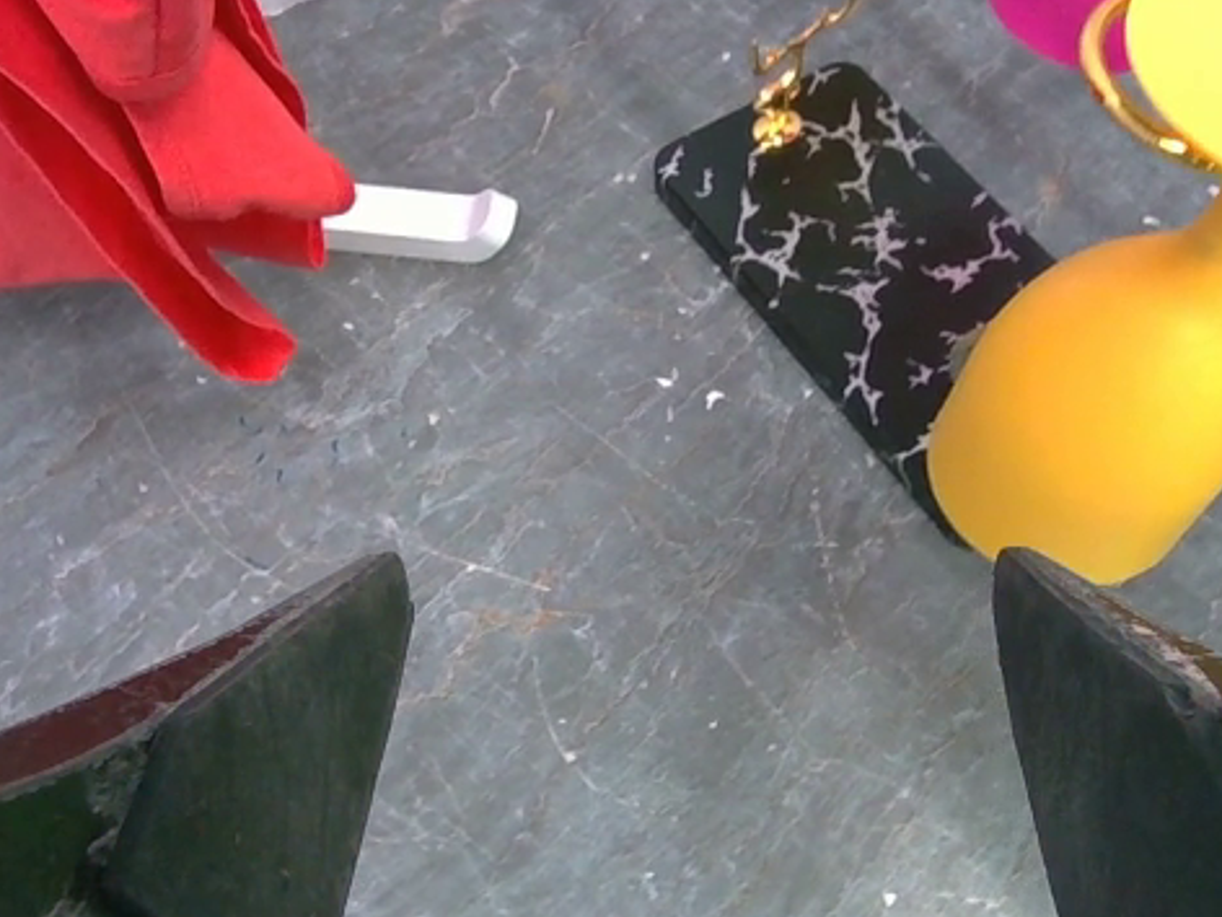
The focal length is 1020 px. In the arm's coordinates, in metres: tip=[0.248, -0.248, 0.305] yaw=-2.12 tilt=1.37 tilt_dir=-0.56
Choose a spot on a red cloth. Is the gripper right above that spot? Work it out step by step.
Red cloth: pixel (78, 66)
Spot straight below the gripper: (661, 831)
Gap right in the picture ≈ -0.160 m
Gap up in the picture ≈ 0.156 m
Picture right, in the arm's axes = (cos(yaw), sin(yaw)) = (cos(-2.12), sin(-2.12)) = (-0.522, -0.853)
Picture up, in the arm's axes = (-sin(yaw), cos(yaw)) = (0.853, -0.522)
Move = gap right × picture right + gap up × picture up = -0.160 × (-0.522, -0.853) + 0.156 × (0.853, -0.522) = (0.217, 0.055) m
New position = tip + move = (0.248, -0.248) + (0.217, 0.055) = (0.465, -0.193) m
Length of the move = √(0.217² + 0.055²) = 0.224 m
Lined up (within 0.02 m)? 0.224 ≥ 0.02, so no
